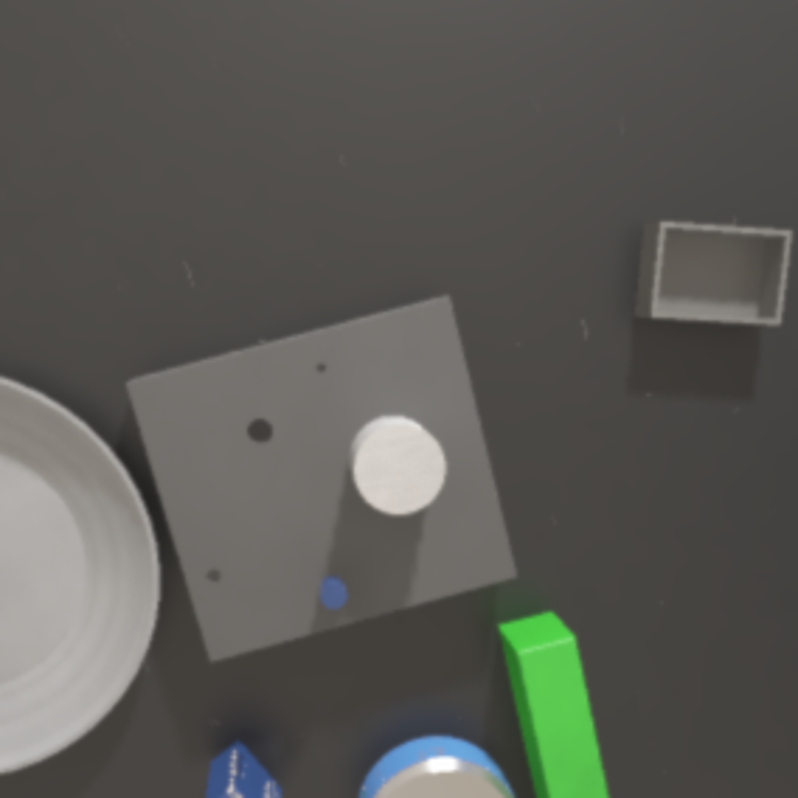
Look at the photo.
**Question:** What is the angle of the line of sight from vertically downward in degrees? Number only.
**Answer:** 9

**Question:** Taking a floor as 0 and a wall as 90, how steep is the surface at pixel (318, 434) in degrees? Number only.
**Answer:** 0

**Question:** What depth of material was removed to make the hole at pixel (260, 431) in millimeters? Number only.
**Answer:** 7

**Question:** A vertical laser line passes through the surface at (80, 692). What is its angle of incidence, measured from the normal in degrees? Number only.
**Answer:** 28

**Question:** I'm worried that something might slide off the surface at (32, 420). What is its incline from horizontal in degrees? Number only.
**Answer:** 29

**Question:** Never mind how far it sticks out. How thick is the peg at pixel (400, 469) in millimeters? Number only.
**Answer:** 42

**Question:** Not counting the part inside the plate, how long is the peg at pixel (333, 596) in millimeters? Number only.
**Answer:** 14

